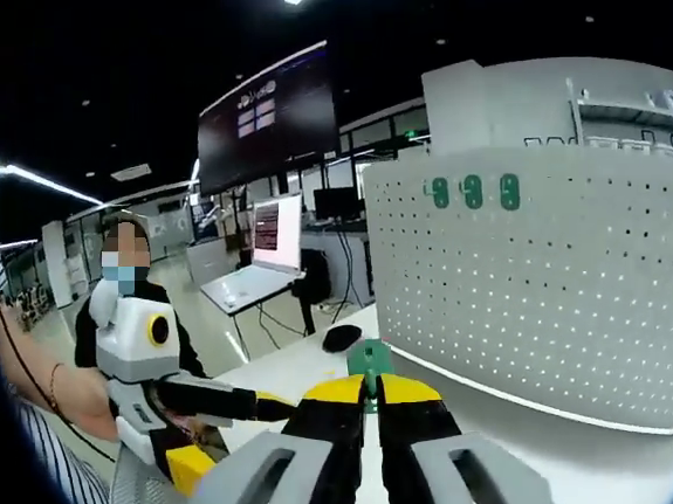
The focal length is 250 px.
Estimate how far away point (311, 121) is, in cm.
53.5
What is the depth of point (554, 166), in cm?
20.5
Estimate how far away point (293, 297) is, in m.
2.84
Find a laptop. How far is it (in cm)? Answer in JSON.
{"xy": [274, 269], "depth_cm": 79.4}
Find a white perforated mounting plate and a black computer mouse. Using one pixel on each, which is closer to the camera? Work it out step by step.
White perforated mounting plate: pixel (576, 302), depth ~ 21.7 cm
Black computer mouse: pixel (342, 337), depth ~ 55.7 cm
Depths: 21.7 < 55.7
Closer to the camera: white perforated mounting plate
